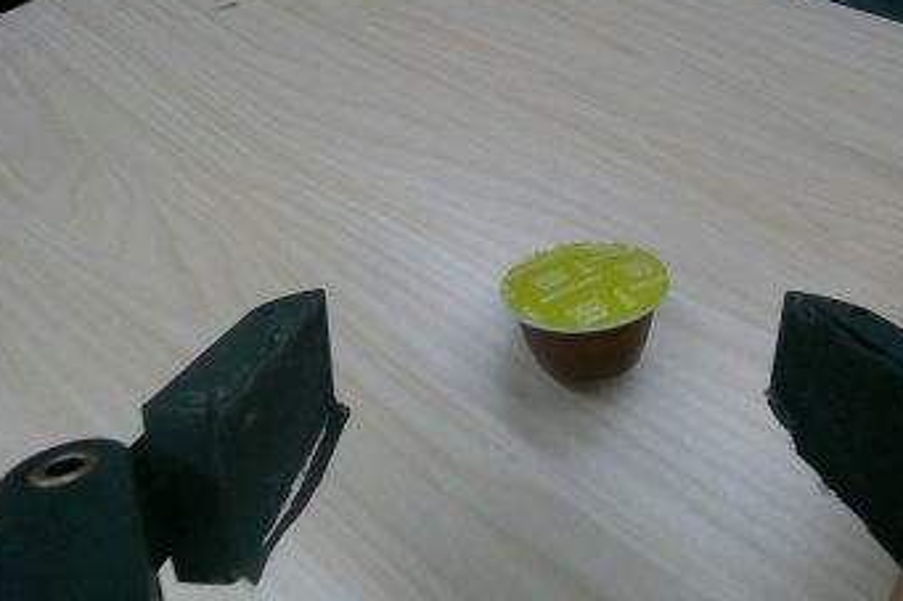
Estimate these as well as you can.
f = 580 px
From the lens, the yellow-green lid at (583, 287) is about 18 cm away.
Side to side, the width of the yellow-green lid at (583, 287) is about 5 cm.
